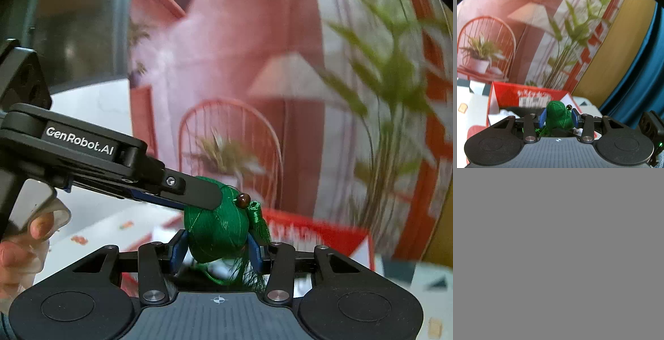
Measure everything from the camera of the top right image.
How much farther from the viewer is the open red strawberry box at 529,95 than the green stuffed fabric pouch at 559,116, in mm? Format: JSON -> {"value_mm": 192}
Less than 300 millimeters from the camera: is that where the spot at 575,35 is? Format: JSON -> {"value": false}
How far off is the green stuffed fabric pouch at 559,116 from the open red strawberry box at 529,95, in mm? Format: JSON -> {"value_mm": 218}
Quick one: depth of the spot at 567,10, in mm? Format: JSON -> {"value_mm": 396}
